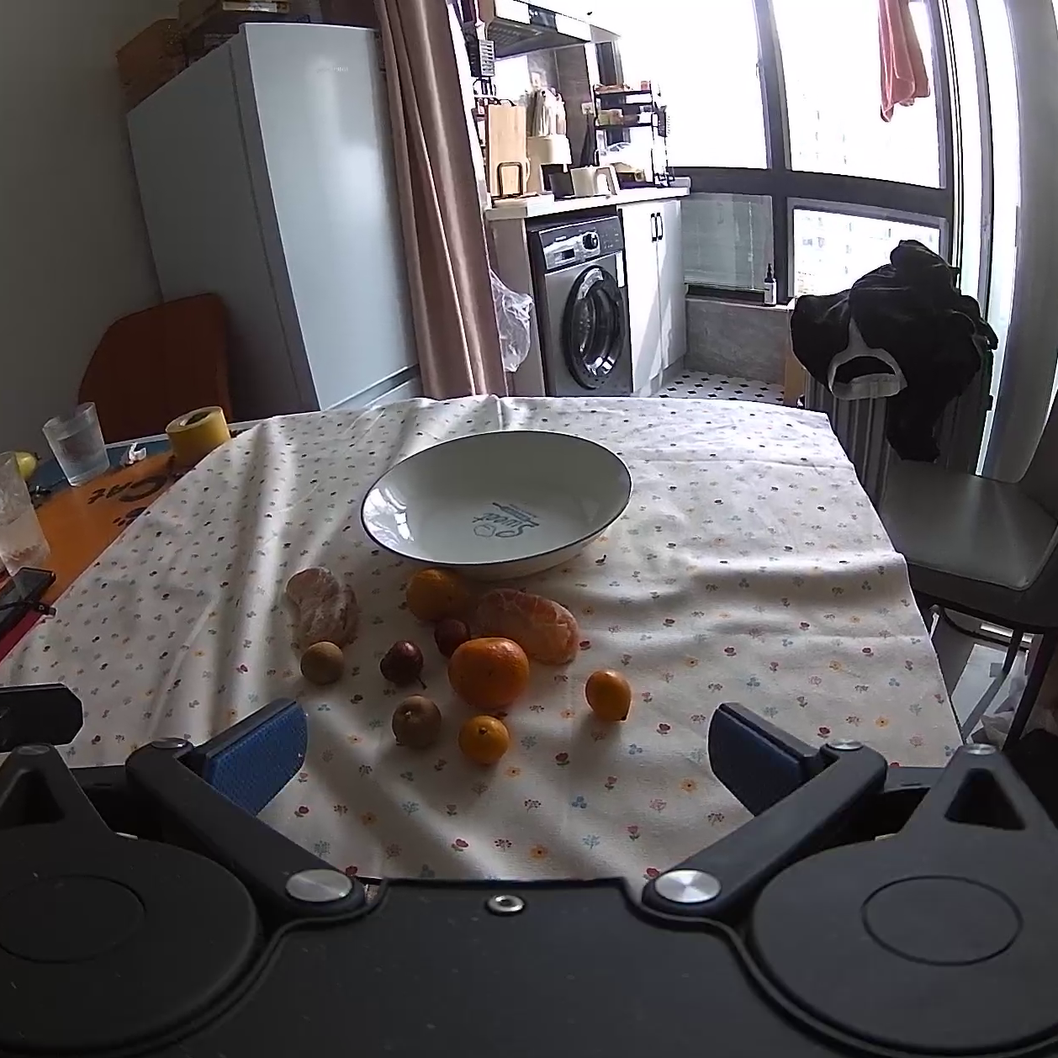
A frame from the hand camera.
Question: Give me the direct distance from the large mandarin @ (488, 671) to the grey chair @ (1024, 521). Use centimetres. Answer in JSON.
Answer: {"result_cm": 116.0}

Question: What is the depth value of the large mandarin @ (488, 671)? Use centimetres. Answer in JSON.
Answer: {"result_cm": 33.5}

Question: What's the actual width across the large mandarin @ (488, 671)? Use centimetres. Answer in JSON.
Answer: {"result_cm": 4.3}

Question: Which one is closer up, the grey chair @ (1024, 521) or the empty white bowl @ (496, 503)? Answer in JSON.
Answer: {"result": "empty white bowl"}

